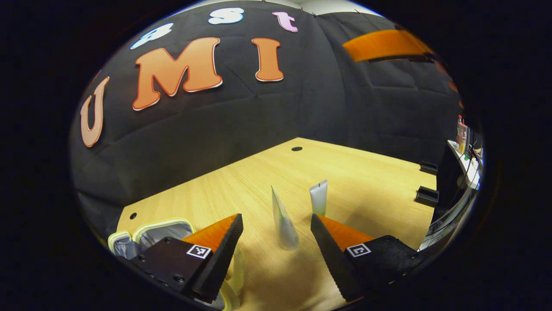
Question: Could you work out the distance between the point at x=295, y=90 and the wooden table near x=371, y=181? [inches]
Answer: Approximately 25.1 in.

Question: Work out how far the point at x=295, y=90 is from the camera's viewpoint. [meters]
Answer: Approximately 0.684 m.

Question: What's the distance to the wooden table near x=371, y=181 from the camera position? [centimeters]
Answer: Approximately 34.9 cm.

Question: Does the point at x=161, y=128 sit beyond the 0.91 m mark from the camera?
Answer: No.

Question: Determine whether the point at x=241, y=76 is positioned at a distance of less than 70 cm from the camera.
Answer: Yes.

